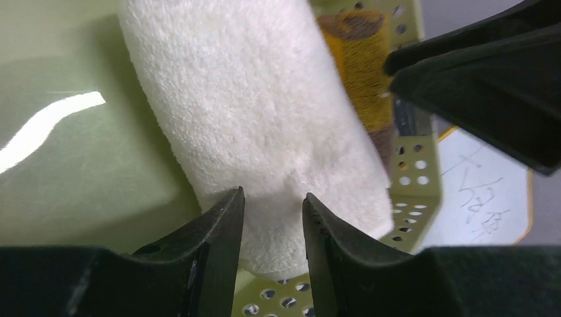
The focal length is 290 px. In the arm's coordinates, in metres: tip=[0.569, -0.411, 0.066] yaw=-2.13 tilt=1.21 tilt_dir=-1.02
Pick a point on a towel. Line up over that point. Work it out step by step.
Towel: at (263, 130)
Going straight down, the gripper lands at: (271, 197)
Offset right in the picture ≈ -0.016 m
Offset up in the picture ≈ 0.031 m
Picture right, in the arm's axes = (cos(yaw), sin(yaw)) = (cos(-2.13), sin(-2.13)) = (-0.531, -0.848)
Picture up, in the arm's axes = (-sin(yaw), cos(yaw)) = (0.848, -0.531)
Move = offset right × picture right + offset up × picture up = -0.016 × (-0.531, -0.848) + 0.031 × (0.848, -0.531) = (0.035, -0.003) m
Target = tip + move = (0.569, -0.411) + (0.035, -0.003) = (0.604, -0.414) m
Length of the move = √(0.035² + (-0.003)²) = 0.035 m
Already lined up (within 0.02 m)? 0.035 ≥ 0.02, so no
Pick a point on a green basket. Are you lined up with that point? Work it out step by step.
Green basket: at (419, 186)
Going straight down, the gripper lands at: (271, 197)
Offset right in the picture ≈ 0.143 m
Offset up in the picture ≈ 0.009 m
Picture right, in the arm's axes = (cos(yaw), sin(yaw)) = (cos(-2.13), sin(-2.13)) = (-0.531, -0.848)
Picture up, in the arm's axes = (-sin(yaw), cos(yaw)) = (0.848, -0.531)
Move = offset right × picture right + offset up × picture up = 0.143 × (-0.531, -0.848) + 0.009 × (0.848, -0.531) = (-0.068, -0.126) m
Target = tip + move = (0.569, -0.411) + (-0.068, -0.126) = (0.501, -0.537) m
Length of the move = √((-0.068)² + (-0.126)²) = 0.143 m
Lined up (within 0.02 m)? 0.143 ≥ 0.02, so no
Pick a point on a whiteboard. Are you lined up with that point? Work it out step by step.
Whiteboard: at (483, 217)
Going straight down, the gripper lands at: (271, 197)
Offset right in the picture ≈ 0.377 m
Offset up in the picture ≈ -0.028 m
Picture right, in the arm's axes = (cos(yaw), sin(yaw)) = (cos(-2.13), sin(-2.13)) = (-0.531, -0.848)
Picture up, in the arm's axes = (-sin(yaw), cos(yaw)) = (0.848, -0.531)
Move = offset right × picture right + offset up × picture up = 0.377 × (-0.531, -0.848) + (-0.028) × (0.848, -0.531) = (-0.224, -0.305) m
Target = tip + move = (0.569, -0.411) + (-0.224, -0.305) = (0.345, -0.716) m
Length of the move = √((-0.224)² + (-0.305)²) = 0.378 m
Lined up (within 0.02 m)? 0.378 ≥ 0.02, so no
